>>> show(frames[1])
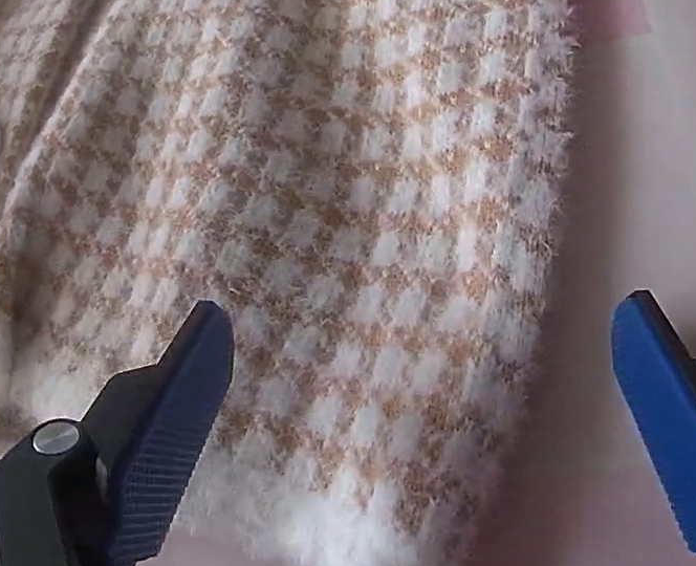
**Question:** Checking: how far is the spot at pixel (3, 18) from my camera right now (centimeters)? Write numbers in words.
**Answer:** Twenty-two centimetres.

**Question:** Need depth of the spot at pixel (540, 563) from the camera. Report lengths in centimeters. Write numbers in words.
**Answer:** Twelve centimetres.

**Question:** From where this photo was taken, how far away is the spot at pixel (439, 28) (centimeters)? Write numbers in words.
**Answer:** Sixteen centimetres.

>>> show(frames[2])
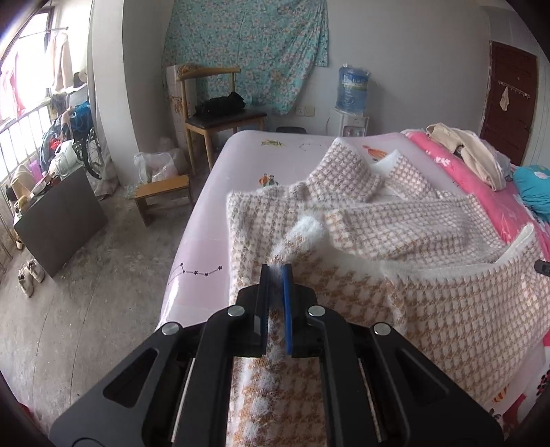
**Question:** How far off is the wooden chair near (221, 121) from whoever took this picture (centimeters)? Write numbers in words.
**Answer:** Ninety-nine centimetres.

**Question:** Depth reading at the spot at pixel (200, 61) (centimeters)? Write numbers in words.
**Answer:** One hundred twenty-six centimetres.

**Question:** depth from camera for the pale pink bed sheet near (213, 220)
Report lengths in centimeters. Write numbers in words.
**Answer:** Thirty centimetres.

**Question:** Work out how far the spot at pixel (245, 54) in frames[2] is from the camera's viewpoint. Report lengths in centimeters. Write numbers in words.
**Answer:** One hundred twenty-eight centimetres.

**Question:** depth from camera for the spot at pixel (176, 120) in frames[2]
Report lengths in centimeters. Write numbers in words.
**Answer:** One hundred thirty-seven centimetres.

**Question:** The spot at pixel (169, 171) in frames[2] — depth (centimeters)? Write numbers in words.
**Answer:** One hundred sixteen centimetres.

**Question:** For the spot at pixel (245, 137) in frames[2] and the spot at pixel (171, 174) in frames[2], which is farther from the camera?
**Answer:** The spot at pixel (171, 174) in frames[2].

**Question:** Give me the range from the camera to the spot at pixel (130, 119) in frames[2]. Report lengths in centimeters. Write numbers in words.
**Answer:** One hundred centimetres.

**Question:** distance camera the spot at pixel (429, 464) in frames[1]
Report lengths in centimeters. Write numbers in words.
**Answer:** Twelve centimetres.

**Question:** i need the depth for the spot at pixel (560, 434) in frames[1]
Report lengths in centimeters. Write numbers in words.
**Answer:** Twelve centimetres.

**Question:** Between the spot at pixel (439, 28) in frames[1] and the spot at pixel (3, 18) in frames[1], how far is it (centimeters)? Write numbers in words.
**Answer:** Nineteen centimetres.

